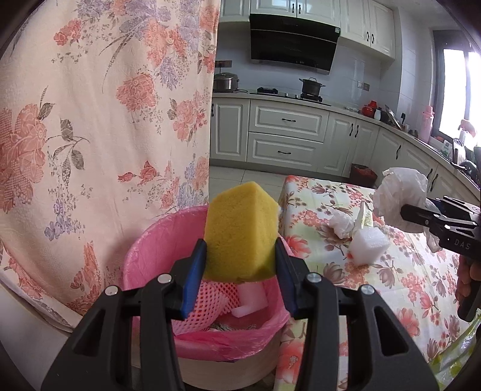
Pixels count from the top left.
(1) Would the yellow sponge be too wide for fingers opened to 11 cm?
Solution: No
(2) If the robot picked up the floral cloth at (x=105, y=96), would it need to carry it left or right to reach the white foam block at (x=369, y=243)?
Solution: right
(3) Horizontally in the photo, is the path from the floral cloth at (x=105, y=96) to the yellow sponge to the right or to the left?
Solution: right
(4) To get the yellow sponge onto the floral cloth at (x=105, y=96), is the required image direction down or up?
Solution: up
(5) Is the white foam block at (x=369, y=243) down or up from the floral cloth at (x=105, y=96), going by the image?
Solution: down
